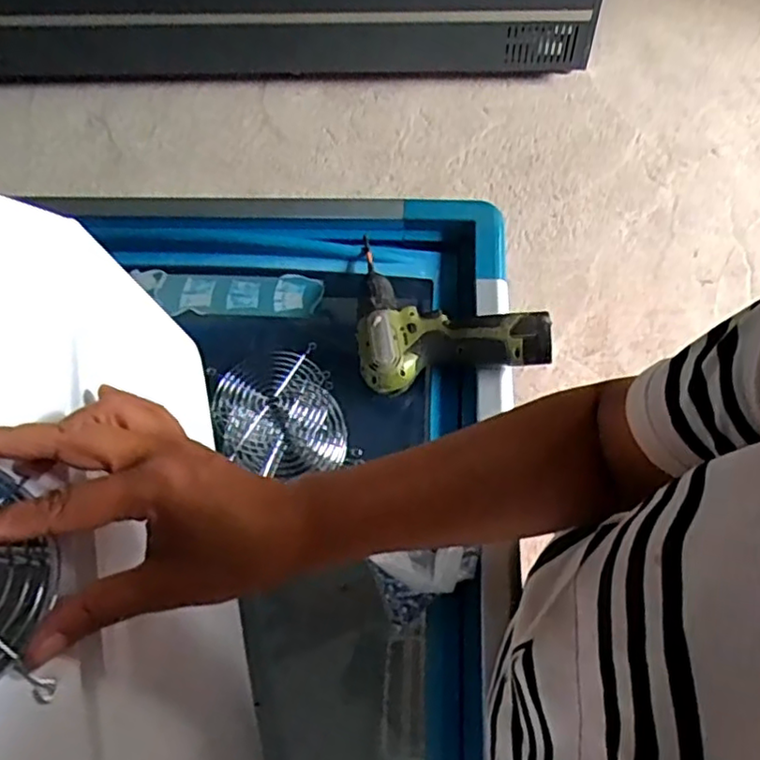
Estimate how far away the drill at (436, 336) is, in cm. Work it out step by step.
Edges: (356, 318), (551, 318)
Real size ~ 20.4 cm
Size in the image = 551 - 356 = 195 px
Focal length ~ 640 px
Distance = focal length * real size / size in the image = 640 * 20.4 / 195 = 67.0 cm
